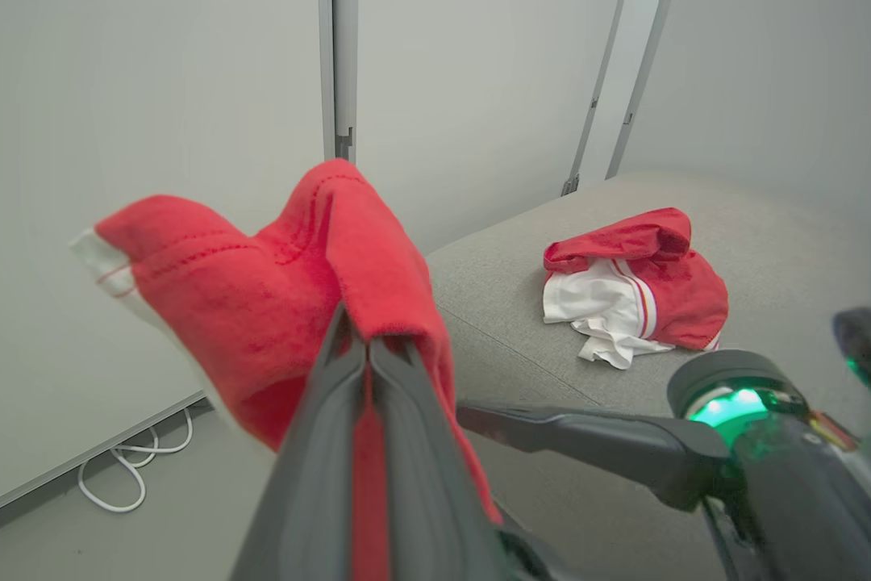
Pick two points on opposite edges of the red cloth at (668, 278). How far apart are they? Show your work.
Physical size ≈ 16.7 cm
Edge pixels: (597, 229), (726, 319)
Size in pixels = √((726 − 597)² + (319 − 229)²) = 157 px
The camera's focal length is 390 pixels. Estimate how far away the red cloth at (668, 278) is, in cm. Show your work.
Distance = focal length × physical size / size in pixels = 390 × 16.7 / 157 = 41.5 cm
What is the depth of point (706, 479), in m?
0.108
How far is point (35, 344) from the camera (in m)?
0.507
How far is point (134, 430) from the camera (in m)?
0.662
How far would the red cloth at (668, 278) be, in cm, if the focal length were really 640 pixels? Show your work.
Distance = focal length × physical size / size in pixels = 640 × 16.7 / 157 = 68.1 cm
